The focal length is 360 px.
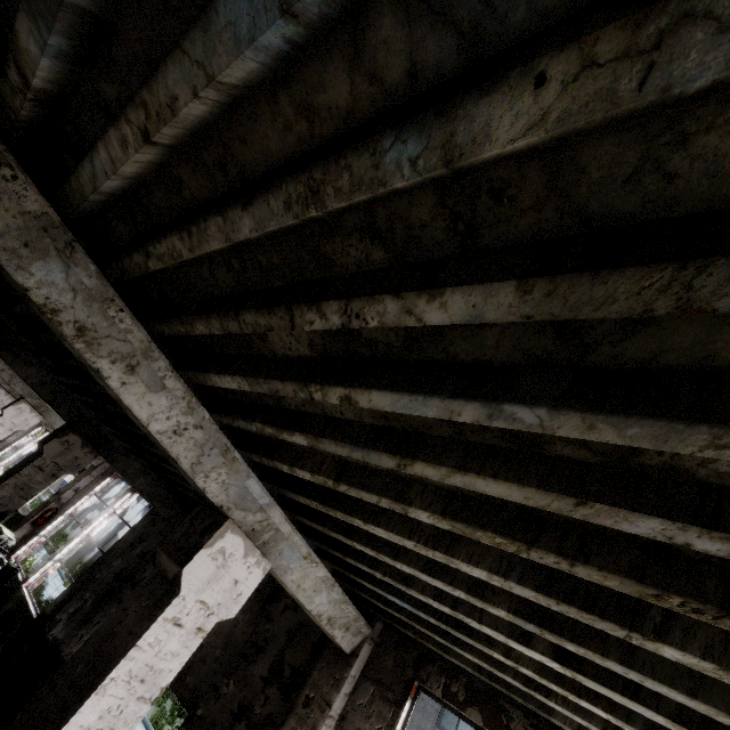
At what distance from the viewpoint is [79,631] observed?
291 inches

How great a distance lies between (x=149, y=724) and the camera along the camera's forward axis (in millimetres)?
11352

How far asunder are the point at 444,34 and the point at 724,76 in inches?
26.3

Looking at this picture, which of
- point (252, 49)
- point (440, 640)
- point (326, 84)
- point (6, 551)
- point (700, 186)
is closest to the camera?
point (700, 186)

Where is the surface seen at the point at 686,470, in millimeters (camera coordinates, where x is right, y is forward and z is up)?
(1238, 1407, -407)

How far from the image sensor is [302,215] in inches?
57.5

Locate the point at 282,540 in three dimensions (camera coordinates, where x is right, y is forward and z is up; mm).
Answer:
(-897, 3961, -1900)

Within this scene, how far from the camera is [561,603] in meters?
2.20

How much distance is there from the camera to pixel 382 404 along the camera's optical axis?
6.41 ft

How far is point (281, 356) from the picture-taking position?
2568 millimetres

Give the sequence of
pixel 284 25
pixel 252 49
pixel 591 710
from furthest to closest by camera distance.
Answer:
pixel 591 710
pixel 252 49
pixel 284 25

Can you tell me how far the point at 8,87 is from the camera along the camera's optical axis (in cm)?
207

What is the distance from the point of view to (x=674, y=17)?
2.23ft

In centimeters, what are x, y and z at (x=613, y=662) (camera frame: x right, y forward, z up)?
(155, 228, -186)

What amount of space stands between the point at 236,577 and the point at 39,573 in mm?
10008

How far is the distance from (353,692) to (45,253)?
19.6 ft

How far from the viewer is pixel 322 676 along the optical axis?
194 inches

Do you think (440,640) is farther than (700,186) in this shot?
Yes

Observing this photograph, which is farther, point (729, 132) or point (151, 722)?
point (151, 722)

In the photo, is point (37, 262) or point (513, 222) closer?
point (513, 222)

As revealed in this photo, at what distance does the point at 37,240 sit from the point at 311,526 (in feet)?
11.7

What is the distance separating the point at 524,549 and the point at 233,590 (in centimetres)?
282

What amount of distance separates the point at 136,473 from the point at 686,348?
9.75 meters
